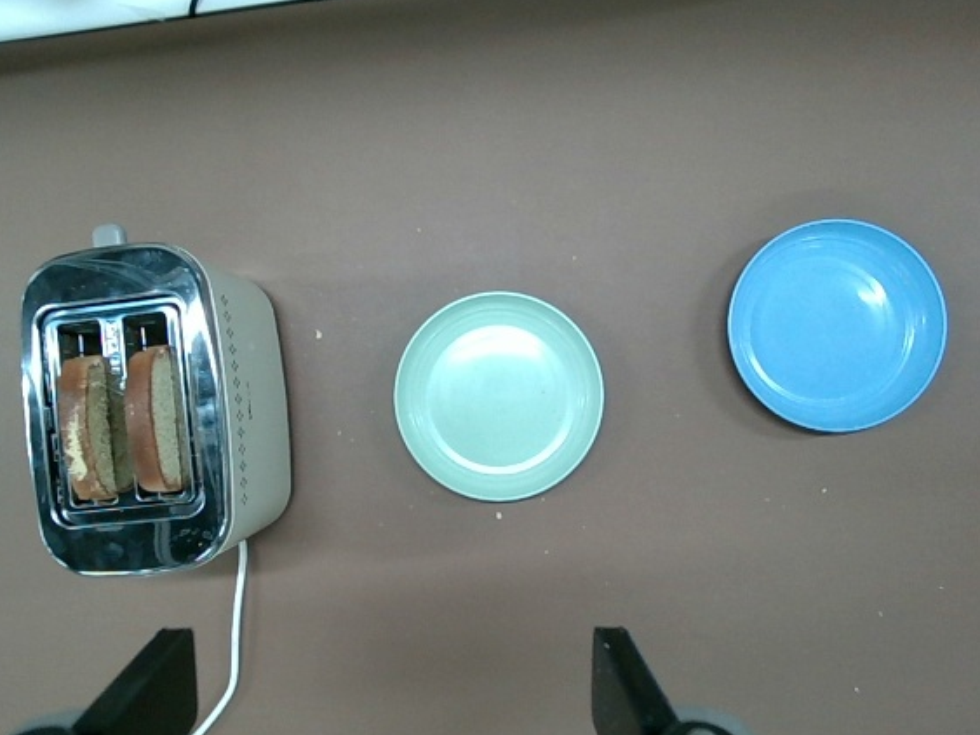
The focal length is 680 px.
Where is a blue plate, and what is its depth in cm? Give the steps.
Location: (836, 326)
Edges: (760, 402), (913, 249)
Apparent size = √((913 − 760)² + (402 − 249)²) = 216 px
True size ≈ 19.7 cm
Distance = focal length × true size ÷ apparent size = 680 × 19.7 ÷ 216 = 62.0 cm
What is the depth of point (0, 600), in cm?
69.5
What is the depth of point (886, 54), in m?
0.642
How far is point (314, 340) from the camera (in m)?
0.676
